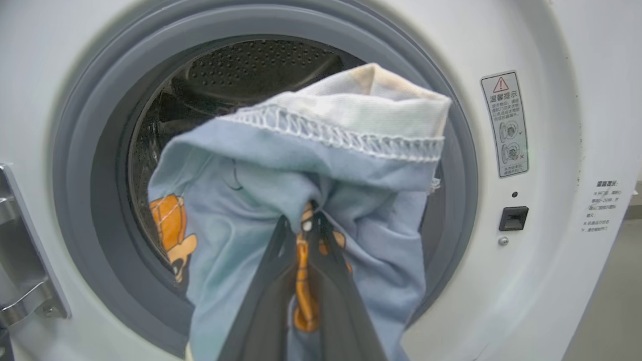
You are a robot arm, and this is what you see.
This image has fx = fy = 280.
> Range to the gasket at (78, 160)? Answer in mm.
181 mm
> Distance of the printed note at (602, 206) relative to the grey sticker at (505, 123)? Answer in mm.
112 mm
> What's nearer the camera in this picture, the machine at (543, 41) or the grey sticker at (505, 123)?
The machine
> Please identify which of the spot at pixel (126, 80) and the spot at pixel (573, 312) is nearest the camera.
The spot at pixel (126, 80)
